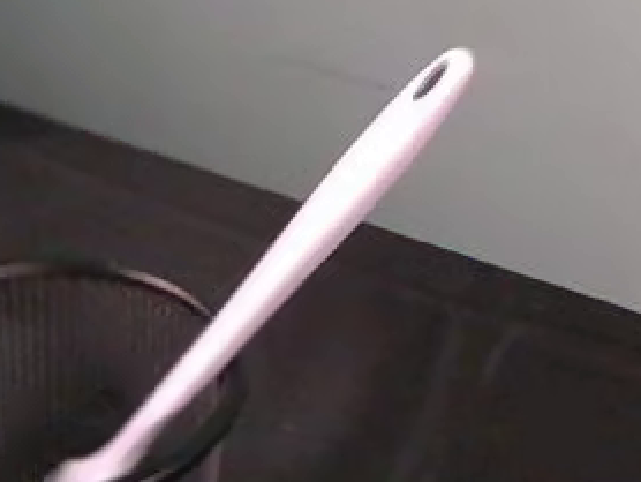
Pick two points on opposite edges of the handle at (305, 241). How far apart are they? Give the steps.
Real size ≈ 13.3 cm
Endpoints: (109, 471), (469, 51)
Apparent size = √((469 - 109)² + (471 - 51)²) = 553 px
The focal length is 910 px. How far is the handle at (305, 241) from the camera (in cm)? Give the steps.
Distance = focal length · real size / apparent size = 910 · 13.3 / 553 = 21.9 cm
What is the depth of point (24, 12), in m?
0.856
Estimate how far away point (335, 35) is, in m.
0.770
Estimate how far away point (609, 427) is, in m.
0.377
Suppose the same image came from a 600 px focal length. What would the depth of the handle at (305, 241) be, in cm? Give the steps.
Distance = focal length · real size / apparent size = 600 · 13.3 / 553 = 14.4 cm
